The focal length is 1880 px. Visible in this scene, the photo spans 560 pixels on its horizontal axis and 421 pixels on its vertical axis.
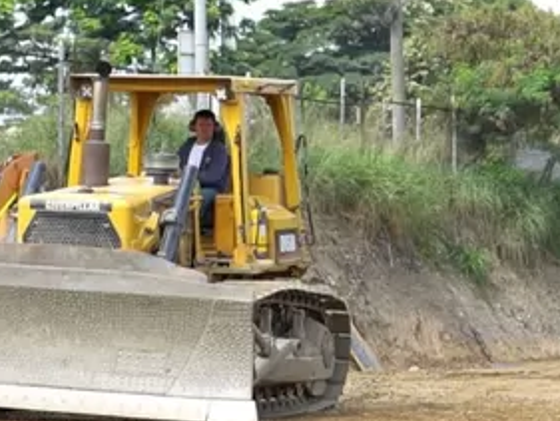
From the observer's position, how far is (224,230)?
13.7 m

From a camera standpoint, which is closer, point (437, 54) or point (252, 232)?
point (252, 232)

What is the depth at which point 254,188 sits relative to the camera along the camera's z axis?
14525 mm

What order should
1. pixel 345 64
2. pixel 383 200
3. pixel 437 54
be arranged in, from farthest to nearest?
pixel 345 64
pixel 437 54
pixel 383 200

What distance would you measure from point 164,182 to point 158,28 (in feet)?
94.7

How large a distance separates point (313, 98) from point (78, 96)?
67.1 feet

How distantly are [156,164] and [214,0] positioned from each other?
30.6 meters

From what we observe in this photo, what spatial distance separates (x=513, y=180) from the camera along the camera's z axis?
119 feet

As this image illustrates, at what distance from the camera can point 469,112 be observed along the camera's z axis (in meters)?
36.0

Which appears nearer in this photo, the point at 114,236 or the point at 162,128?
the point at 114,236

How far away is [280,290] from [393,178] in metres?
19.0

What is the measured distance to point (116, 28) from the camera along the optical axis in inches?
1693

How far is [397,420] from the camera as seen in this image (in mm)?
13968

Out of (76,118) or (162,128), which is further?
(162,128)

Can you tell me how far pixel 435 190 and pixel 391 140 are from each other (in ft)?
4.91

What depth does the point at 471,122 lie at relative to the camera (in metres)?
36.1

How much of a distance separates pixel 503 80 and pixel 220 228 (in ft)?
75.7

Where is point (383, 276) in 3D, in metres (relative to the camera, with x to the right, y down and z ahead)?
(1.70, 1.08, 30.87)

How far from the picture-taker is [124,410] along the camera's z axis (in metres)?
12.3

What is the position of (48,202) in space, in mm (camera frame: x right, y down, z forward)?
(-1619, -58, 13348)

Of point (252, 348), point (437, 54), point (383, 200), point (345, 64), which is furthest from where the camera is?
point (345, 64)

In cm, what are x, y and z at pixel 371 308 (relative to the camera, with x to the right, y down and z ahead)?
(145, 155, 2979)

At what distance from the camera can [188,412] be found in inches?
483
